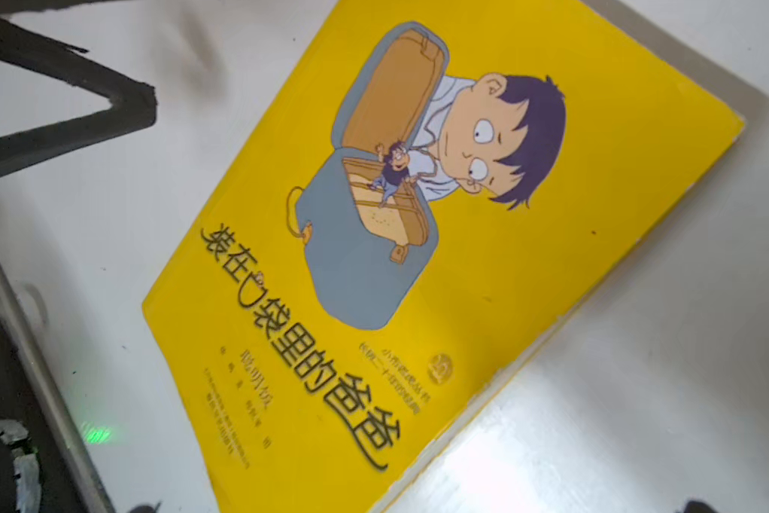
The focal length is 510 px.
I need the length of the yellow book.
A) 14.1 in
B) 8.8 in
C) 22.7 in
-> B
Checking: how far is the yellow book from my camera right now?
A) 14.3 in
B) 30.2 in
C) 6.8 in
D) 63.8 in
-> C
